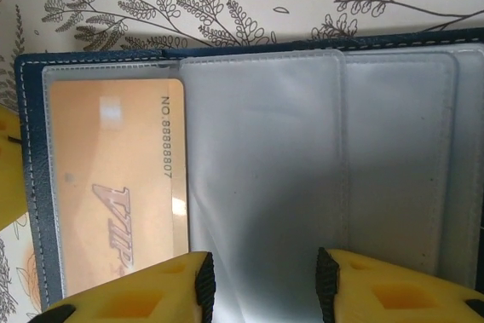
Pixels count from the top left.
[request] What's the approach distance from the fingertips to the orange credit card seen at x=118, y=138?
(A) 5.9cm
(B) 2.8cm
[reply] B
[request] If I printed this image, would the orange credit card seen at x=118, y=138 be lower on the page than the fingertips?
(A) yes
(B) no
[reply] B
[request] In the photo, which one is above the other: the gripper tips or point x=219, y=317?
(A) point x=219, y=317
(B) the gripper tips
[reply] B
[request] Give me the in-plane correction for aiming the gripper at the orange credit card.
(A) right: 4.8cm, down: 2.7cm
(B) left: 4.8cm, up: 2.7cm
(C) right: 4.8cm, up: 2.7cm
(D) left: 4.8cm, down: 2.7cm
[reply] B
